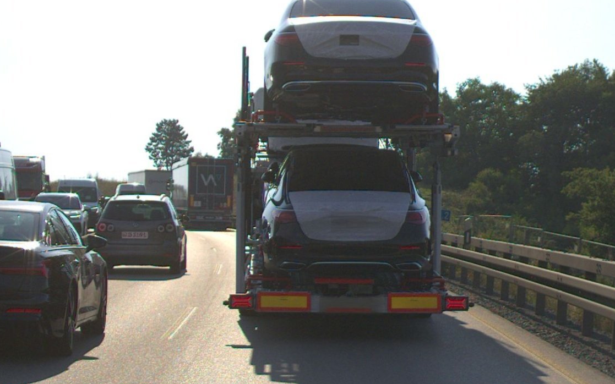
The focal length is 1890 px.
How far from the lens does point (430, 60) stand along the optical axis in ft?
63.2

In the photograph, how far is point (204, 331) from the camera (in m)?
21.0

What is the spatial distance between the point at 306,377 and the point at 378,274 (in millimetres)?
5191

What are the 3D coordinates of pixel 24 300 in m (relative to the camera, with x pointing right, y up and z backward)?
(-2.41, -0.92, -16.16)

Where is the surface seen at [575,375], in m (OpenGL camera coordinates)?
(2.33, -1.58, -16.33)

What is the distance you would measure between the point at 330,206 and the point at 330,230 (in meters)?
0.25

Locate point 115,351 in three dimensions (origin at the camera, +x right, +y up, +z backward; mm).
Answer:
(-1856, -1539, -18332)

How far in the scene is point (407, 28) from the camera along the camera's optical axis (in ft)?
63.2

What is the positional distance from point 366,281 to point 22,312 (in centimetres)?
579

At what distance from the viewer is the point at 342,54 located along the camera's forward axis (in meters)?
19.2

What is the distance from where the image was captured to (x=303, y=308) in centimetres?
1944

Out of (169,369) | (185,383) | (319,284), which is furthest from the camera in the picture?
(319,284)

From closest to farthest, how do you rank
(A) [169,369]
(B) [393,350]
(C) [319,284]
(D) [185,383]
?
(D) [185,383] → (A) [169,369] → (B) [393,350] → (C) [319,284]

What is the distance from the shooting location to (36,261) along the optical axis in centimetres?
1613

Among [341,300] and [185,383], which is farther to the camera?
[341,300]

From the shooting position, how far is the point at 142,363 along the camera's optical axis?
17.0 m

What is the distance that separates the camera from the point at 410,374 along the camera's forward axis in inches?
641

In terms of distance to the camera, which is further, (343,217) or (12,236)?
(343,217)

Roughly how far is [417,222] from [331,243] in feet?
2.98

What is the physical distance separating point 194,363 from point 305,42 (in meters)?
3.82

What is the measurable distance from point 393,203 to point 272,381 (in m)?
4.31

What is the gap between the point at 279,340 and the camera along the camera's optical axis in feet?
65.7
